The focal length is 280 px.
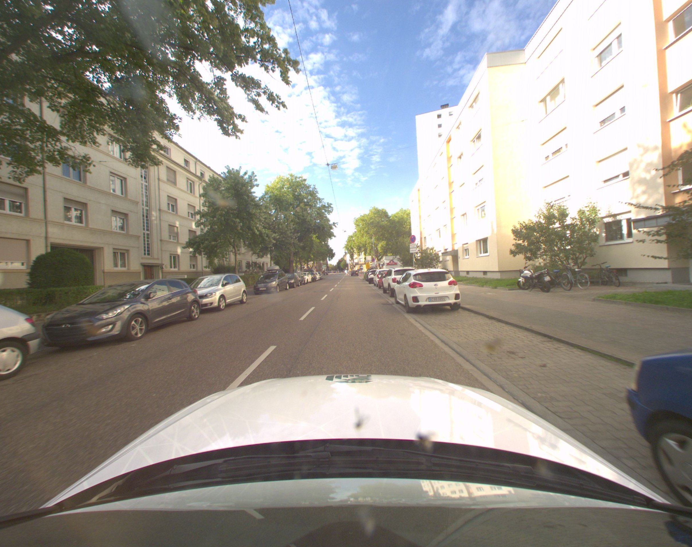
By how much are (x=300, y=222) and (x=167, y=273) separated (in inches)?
833

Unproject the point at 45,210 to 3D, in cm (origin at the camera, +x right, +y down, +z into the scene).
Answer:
(-1843, -382, 1698)

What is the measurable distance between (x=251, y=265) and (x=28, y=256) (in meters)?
29.4

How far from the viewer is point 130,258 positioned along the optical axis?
23.5 metres

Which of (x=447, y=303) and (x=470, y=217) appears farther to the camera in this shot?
(x=470, y=217)

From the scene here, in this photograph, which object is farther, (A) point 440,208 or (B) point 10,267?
(A) point 440,208

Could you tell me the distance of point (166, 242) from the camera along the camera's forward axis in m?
28.2

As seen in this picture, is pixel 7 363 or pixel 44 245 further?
pixel 44 245

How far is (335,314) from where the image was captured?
9.53 m

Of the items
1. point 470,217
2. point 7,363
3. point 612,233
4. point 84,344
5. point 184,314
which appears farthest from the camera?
point 470,217

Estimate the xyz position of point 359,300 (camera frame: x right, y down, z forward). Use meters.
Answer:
(0.66, 1.32, 14.04)

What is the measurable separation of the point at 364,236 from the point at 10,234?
2510 inches

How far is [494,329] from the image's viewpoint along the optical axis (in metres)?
6.42

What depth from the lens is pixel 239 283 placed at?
13918mm

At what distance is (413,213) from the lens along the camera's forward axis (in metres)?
54.1

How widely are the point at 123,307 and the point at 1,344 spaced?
2162 millimetres

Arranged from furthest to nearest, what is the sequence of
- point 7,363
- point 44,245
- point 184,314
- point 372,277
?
point 372,277, point 44,245, point 184,314, point 7,363

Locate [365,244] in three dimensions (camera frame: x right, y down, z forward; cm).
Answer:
(535, -781, 7530)

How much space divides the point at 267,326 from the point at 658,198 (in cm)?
1531

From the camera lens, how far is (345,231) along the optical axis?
52500 mm

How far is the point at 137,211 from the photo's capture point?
2439 centimetres

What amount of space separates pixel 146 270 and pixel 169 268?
101 inches

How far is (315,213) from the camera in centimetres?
4386
